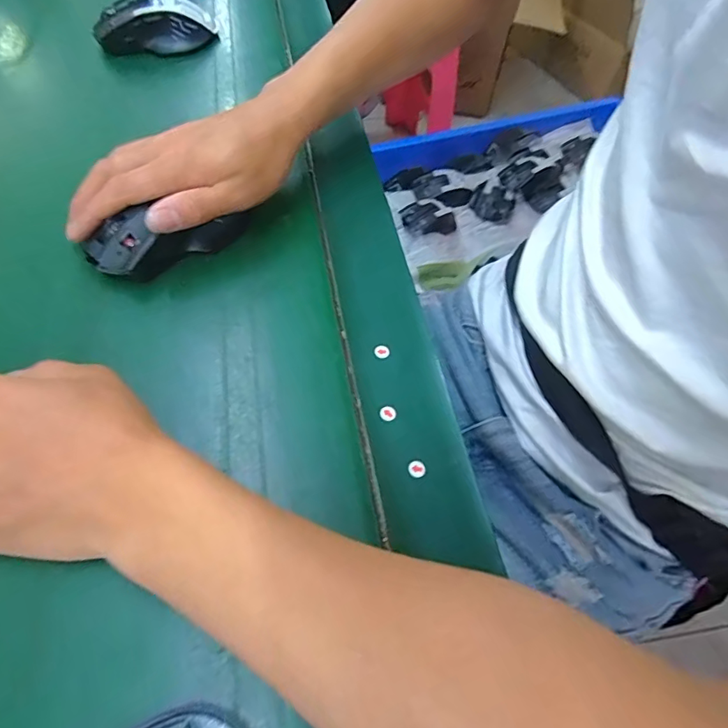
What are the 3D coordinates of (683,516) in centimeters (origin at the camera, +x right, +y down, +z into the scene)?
(22.4, 10.4, 39.0)

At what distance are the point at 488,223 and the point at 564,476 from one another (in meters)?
0.570

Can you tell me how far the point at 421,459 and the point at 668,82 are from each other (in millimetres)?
226

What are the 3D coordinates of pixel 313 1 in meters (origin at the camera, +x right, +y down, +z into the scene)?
(-0.055, -0.399, 0.501)

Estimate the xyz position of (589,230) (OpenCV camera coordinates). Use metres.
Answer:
(0.153, -0.093, 0.346)

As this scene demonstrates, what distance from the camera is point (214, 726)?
207mm

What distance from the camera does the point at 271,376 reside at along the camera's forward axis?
28.6cm

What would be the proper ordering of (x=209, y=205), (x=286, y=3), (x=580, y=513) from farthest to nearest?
(x=286, y=3) → (x=580, y=513) → (x=209, y=205)

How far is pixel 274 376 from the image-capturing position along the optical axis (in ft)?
0.939

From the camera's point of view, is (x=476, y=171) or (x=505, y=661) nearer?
(x=505, y=661)

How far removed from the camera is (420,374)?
289mm

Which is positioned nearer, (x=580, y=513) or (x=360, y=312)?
(x=360, y=312)

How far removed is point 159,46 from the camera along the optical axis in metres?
0.431

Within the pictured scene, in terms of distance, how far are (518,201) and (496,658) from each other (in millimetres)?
830

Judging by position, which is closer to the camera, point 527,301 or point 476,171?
point 527,301

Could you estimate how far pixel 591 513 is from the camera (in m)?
0.407

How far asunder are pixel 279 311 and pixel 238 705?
195 mm

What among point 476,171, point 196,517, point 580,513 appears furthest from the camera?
point 476,171

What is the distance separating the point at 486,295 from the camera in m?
0.472

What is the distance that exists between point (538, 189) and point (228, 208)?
2.454ft

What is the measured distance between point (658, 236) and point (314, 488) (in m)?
0.244

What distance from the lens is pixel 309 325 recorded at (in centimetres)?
30.9

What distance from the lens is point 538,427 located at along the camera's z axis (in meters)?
0.413
